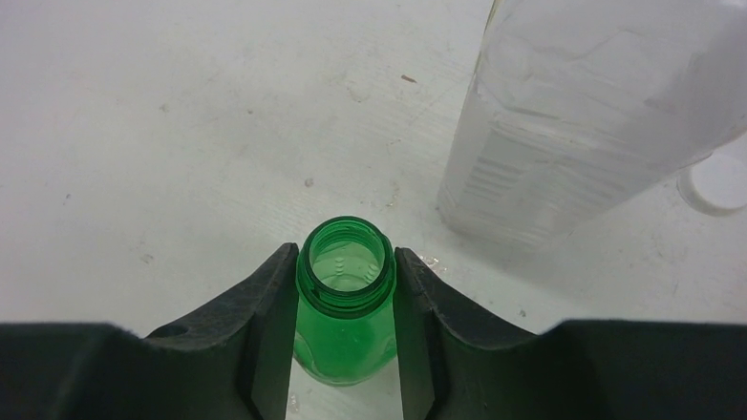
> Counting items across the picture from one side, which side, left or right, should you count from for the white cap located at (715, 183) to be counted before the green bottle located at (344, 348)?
right
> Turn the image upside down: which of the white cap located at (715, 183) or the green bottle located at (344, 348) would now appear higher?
the green bottle
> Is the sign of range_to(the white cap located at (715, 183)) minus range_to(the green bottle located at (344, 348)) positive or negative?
positive
